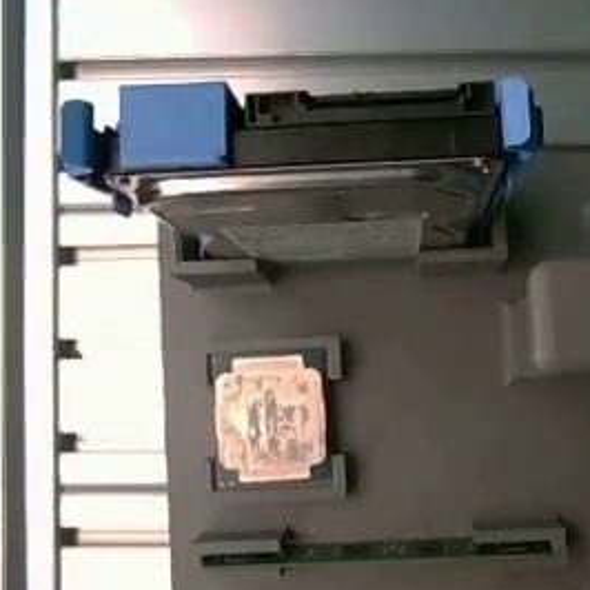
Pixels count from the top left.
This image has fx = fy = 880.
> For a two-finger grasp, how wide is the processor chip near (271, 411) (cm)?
I'd say 4.3cm.
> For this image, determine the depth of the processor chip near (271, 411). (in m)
Somewhere near 0.345m.
